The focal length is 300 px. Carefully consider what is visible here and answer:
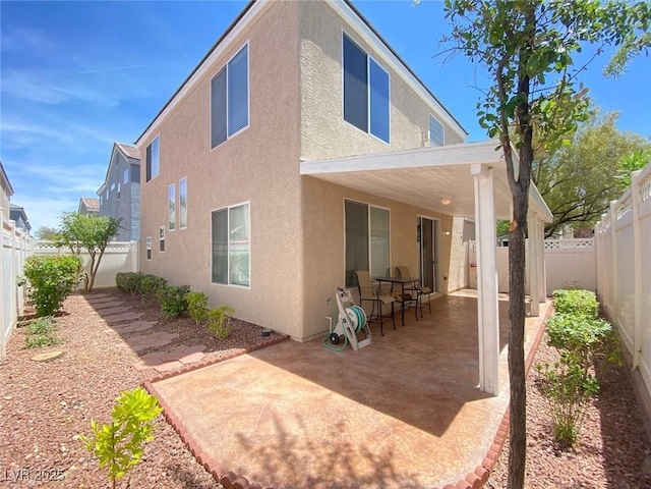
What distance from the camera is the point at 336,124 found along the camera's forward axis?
6.39 m

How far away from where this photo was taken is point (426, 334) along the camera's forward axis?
609 centimetres

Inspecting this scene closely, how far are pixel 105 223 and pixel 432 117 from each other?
47.8 feet

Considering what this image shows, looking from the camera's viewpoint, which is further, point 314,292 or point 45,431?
point 314,292

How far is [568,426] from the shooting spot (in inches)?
107

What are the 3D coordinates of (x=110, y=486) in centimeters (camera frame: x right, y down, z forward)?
(-165, 186, 232)

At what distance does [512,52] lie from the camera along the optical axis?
1.78 metres

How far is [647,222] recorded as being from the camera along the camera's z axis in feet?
10.7

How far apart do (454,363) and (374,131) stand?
5641 millimetres

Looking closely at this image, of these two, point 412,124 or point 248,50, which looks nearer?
point 248,50

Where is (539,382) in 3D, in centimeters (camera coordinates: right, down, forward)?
(283, 182, 398)

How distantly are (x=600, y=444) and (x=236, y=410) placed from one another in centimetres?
354

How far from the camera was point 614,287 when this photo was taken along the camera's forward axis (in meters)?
5.62

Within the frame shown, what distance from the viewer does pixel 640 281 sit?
3561 mm

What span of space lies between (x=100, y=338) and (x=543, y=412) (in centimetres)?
757

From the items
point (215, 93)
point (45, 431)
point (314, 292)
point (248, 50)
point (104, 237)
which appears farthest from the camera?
point (104, 237)

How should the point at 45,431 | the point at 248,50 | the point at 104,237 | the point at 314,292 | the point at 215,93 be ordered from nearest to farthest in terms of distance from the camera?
the point at 45,431
the point at 314,292
the point at 248,50
the point at 215,93
the point at 104,237

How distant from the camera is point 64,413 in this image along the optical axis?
332cm

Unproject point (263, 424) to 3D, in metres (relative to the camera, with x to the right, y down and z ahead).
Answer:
(-0.62, 1.82, 3.06)

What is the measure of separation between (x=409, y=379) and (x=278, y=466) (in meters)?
2.19

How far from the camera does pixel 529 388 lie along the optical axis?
150 inches

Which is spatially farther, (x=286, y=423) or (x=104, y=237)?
(x=104, y=237)

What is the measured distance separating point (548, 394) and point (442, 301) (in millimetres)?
6927
